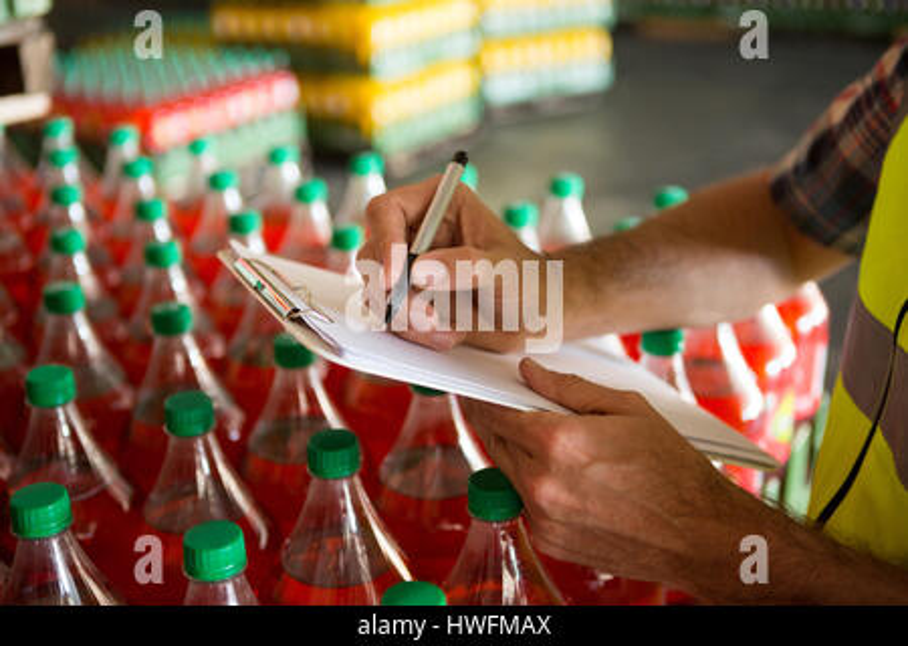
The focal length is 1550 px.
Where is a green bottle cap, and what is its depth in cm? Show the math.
Location: (414, 594)
Edge pixels: (382, 596), (444, 596)
Apparent span = 444 - 382 = 62 px
Physical span ≈ 3.0 cm
Depth = focal length * physical span / apparent span = 1550 * 3.0 / 62 = 75.0 cm
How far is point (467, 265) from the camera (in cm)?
84.9
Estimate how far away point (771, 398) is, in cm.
111.4
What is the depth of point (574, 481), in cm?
76.7
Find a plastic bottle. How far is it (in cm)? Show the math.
Location: (196, 495)
Edge pixels: (184, 596), (194, 390)
Apparent span = sqrt((194 - 184)^2 + (596 - 390)^2) = 206 px
Physical span ≈ 12.1 cm
Depth = focal length * physical span / apparent span = 1550 * 12.1 / 206 = 91.0 cm
